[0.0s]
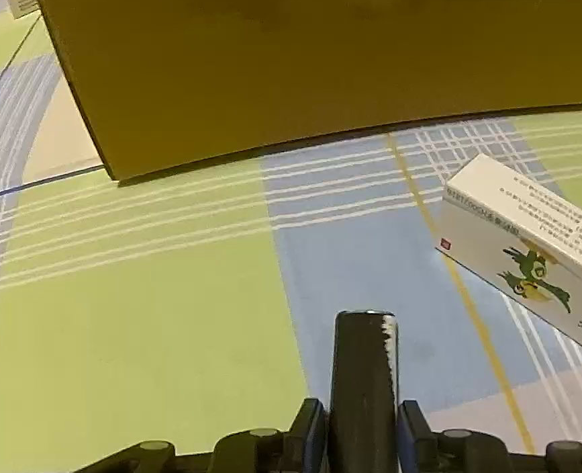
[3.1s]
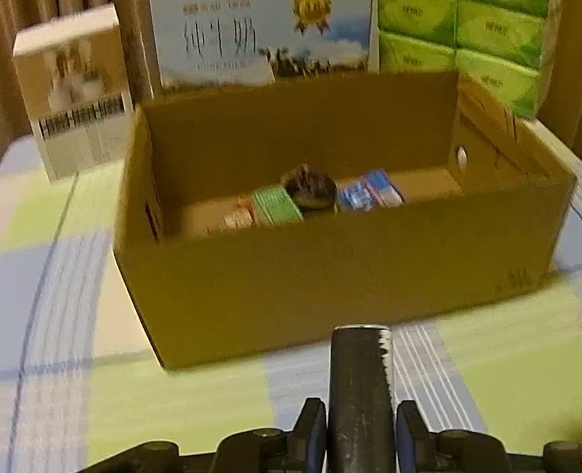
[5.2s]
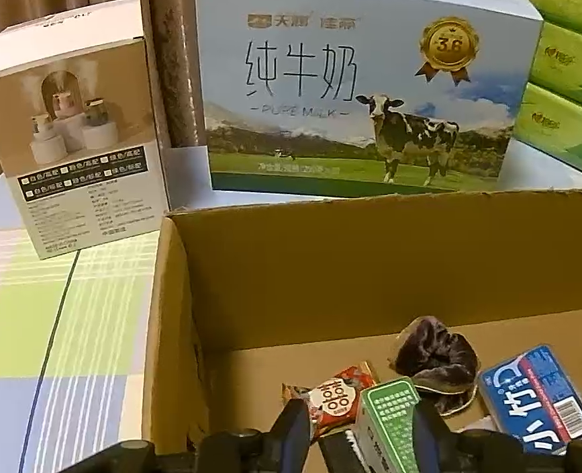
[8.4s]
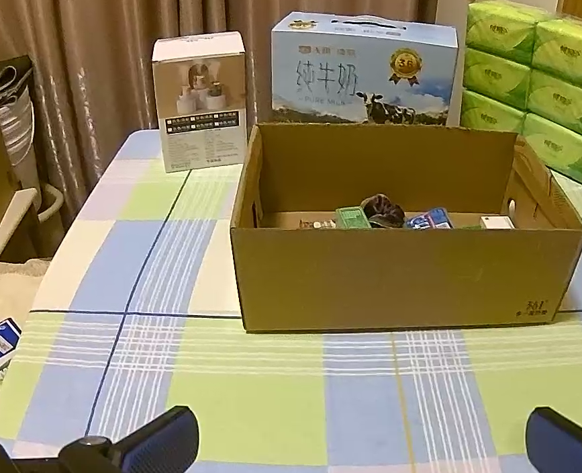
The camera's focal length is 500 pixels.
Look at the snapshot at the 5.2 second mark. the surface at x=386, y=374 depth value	12.9 inches.
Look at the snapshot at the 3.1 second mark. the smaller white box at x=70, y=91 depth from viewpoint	21.3 inches.
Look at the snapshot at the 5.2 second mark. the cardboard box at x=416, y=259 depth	11.8 inches.
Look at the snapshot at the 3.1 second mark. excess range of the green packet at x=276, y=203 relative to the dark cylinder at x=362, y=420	11.6 inches.
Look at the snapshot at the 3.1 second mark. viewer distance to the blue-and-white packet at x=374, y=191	17.8 inches.
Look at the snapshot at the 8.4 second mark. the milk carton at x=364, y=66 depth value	27.4 inches.
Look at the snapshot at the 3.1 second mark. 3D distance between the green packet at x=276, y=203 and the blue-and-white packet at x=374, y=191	3.5 inches.
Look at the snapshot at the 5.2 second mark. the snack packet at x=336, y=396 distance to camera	11.8 inches.
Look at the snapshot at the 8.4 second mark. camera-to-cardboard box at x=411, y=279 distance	17.7 inches.
